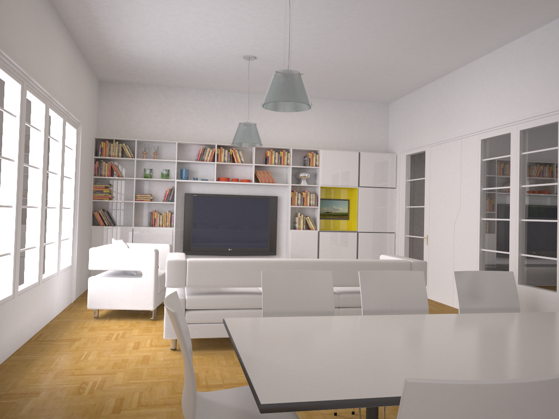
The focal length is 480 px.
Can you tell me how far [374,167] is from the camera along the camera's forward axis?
8945 mm

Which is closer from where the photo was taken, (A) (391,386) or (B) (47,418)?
(A) (391,386)

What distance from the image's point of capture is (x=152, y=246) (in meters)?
6.58

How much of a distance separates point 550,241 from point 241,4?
4.23 metres

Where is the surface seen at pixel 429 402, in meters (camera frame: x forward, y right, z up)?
(1.12, 0.35, -0.47)

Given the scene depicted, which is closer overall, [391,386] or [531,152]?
[391,386]

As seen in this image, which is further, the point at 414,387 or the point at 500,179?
the point at 500,179

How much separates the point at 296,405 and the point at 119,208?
7.37 metres

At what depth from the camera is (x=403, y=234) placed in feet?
28.4

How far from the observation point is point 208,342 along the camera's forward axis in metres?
4.79

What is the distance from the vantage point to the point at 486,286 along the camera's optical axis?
3425mm

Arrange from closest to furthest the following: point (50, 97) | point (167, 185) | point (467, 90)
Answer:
1. point (50, 97)
2. point (467, 90)
3. point (167, 185)

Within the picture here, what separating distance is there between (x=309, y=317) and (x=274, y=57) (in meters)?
4.89

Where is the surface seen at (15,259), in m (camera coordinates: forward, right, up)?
(4.28, -2.33, -0.54)

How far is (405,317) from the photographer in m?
2.78

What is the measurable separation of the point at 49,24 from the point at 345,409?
473cm

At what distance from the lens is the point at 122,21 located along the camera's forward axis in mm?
5652

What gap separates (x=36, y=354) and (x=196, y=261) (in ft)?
5.23

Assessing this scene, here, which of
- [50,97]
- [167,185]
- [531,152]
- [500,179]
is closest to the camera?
[50,97]

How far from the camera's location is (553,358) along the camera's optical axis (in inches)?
79.8

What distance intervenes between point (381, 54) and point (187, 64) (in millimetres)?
2849

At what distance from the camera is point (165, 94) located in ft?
28.1

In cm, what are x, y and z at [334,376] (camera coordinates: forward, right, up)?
(172, 20, -63)
